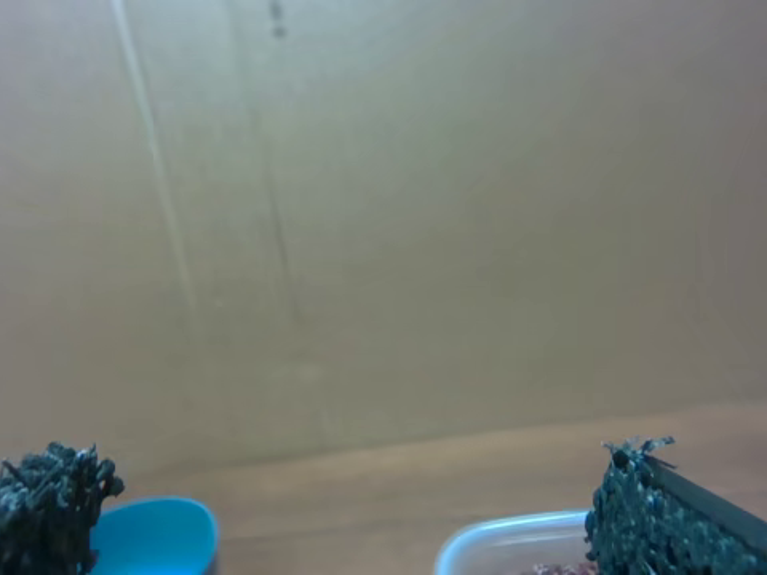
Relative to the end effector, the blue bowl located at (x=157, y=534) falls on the left.
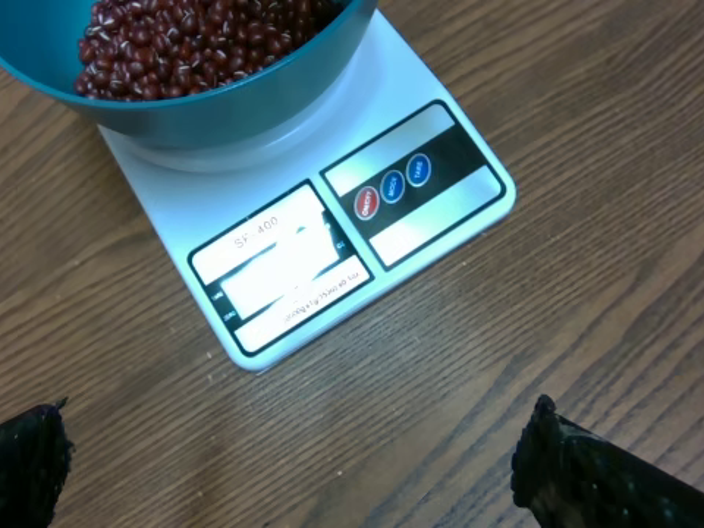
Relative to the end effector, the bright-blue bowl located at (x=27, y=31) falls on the left.
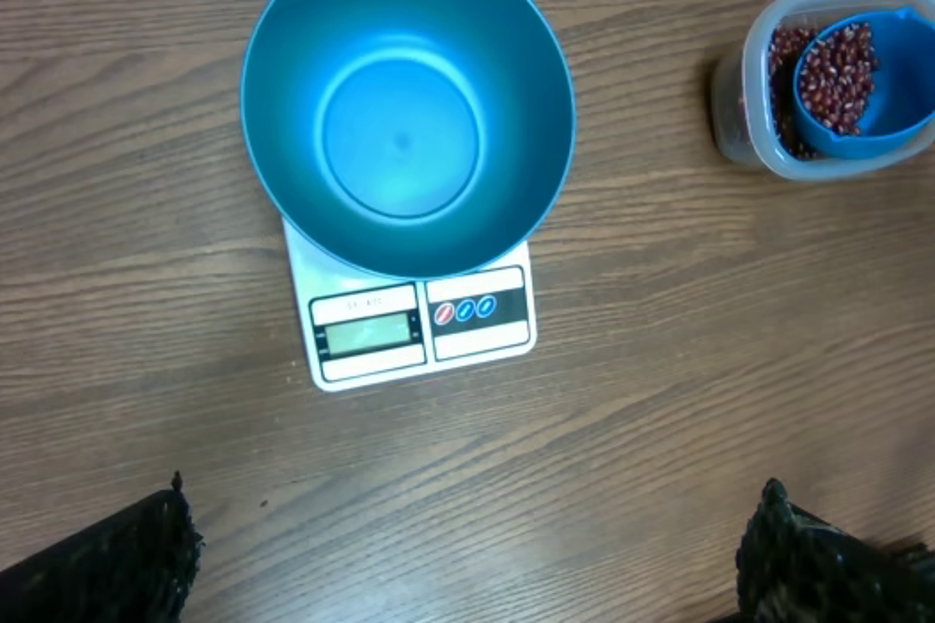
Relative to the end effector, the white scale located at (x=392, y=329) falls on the left.
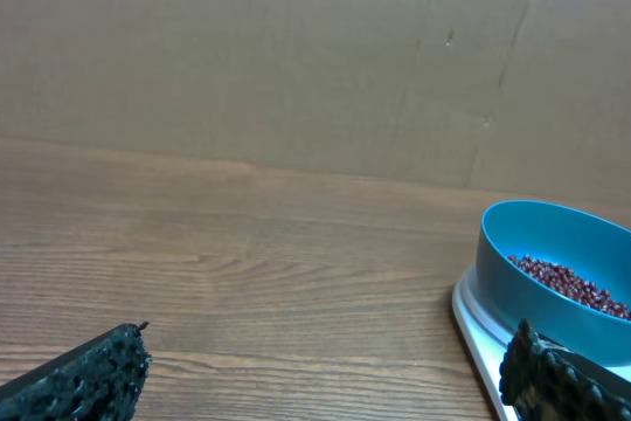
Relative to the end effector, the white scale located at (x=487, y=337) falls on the right.
